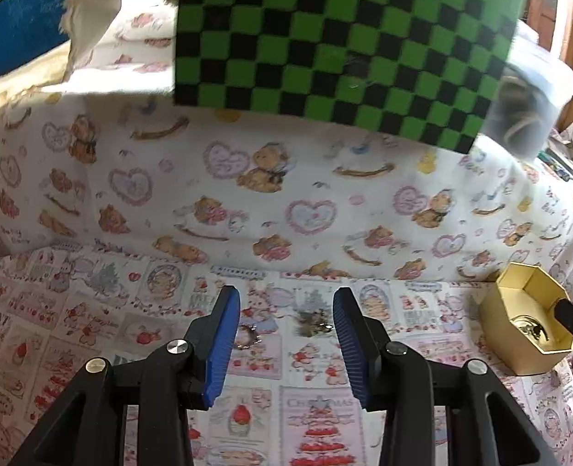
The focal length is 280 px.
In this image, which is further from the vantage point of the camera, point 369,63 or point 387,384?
point 369,63

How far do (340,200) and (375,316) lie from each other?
10.1 centimetres

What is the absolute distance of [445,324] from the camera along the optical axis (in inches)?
8.52

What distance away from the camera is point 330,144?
161 mm

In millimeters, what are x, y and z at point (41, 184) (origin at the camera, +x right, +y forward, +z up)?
(-202, 165, 38)

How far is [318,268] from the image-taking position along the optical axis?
0.769 feet

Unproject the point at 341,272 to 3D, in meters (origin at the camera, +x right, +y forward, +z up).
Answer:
(0.047, 0.239, -0.034)

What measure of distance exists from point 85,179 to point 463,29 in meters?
0.256

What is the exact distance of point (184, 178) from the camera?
172 millimetres

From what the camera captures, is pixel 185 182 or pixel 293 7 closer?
pixel 293 7

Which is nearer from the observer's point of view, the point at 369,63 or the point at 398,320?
the point at 369,63

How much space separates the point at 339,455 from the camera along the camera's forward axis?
5.12 inches

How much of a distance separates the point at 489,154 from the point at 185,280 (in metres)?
0.253

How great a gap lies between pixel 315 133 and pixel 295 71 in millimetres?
48

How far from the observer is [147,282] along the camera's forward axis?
200 mm

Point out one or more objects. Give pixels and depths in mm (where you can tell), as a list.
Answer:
- table (56, 328): 150 mm
- gold box (515, 319)
- green checkered box (331, 20): 95 mm
- ring (250, 333)

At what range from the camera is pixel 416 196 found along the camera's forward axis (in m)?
0.186

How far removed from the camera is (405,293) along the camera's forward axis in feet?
0.776
